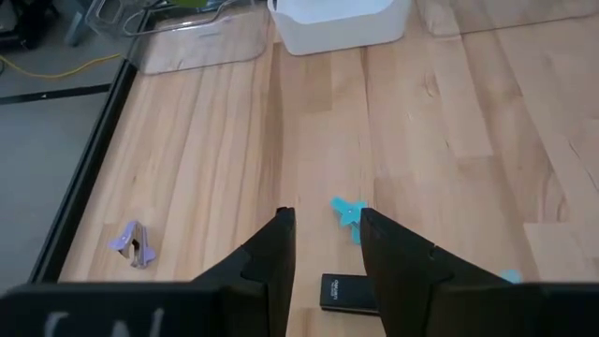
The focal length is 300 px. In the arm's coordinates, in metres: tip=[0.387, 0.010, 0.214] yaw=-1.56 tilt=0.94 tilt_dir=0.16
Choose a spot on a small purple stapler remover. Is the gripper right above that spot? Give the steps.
Small purple stapler remover: at (134, 237)
Where the gripper would land: (357, 306)
Error right in the picture ≈ -0.249 m
Error up in the picture ≈ 0.085 m
Picture right, in the arm's axes = (cos(yaw), sin(yaw)) = (cos(-1.56), sin(-1.56)) = (0.011, -1.000)
Picture up, in the arm's axes = (-sin(yaw), cos(yaw)) = (1.000, 0.011)
Move = error right × picture right + error up × picture up = -0.249 × (0.011, -1.000) + 0.085 × (1.000, 0.011) = (0.082, 0.250) m
New position = tip + move = (0.387, 0.010) + (0.082, 0.250) = (0.469, 0.260) m
Length of the move = √(0.082² + 0.250²) = 0.263 m
Lined up (within 0.02 m)? 0.263 ≥ 0.02, so no
